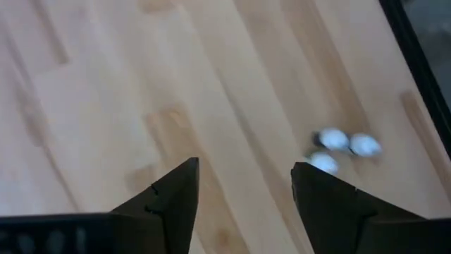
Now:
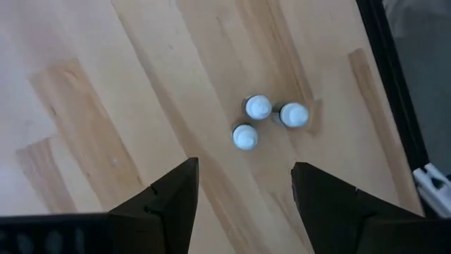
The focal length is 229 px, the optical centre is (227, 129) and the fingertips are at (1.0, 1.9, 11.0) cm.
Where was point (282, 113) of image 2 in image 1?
[347, 145]
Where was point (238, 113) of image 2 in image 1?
[309, 145]
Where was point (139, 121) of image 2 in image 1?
[228, 153]
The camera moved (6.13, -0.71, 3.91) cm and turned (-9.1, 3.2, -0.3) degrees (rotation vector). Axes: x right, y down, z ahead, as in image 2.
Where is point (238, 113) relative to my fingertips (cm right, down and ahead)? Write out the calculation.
In image 1: (309, 145)
Lens distortion: small
Corrected for the turn = (309, 145) rotated by (9.1, -3.2, 0.3) degrees = (295, 109)
Shift in x = 295 − 238 = 57 px
Pixels from centre = 295 − 227 = 68 px
Depth = (focal length × move right − pixels from centre × move ahead) / shift = (229 × 6.13 − 68 × 3.91) / 57 = (1403.77 − 265.88) / 57 = 1137.89 / 57 = 20.0 cm
Right of the camera = (x − centre x) × depth / focal length = (238 − 227) × 20.0 / 229 = 1.0 cm
Down from the camera = (y − centre y) × depth / focal length = (113 − 129) × 20.0 / 229 = -1.4 cm
Offset = (right, down, depth) − fingertips = (1.0, -1.4, 20.0) − (1.0, 1.9, 11.0) = (0.0, -3.3, 9.0) cm
Between the fingers? no
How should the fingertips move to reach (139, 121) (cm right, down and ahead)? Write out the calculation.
In image 1: (228, 153)
Lens distortion: small
Corrected for the turn = (228, 153) rotated by (9.1, -3.2, 0.3) degrees = (215, 116)
Shift in x = 215 − 139 = 76 px
Pixels from centre = 215 − 227 = -12 px
Depth = (focal length × move right − pixels from centre × move ahead) / shift = (229 × 6.13 − (-12) × 3.91) / 76 = (1403.77 − (-46.92)) / 76 = 1450.69 / 76 = 19.1 cm
Right of the camera = (x − centre x) × depth / focal length = (139 − 227) × 19.1 / 229 = -7.3 cm
Down from the camera = (y − centre y) × depth / focal length = (121 − 129) × 19.1 / 229 = -0.7 cm
Offset = (right, down, depth) − fingertips = (-7.3, -0.7, 19.1) − (1.0, 1.9, 11.0) = (-8.3, -2.6, 8.1) cm
Between the fingers? no
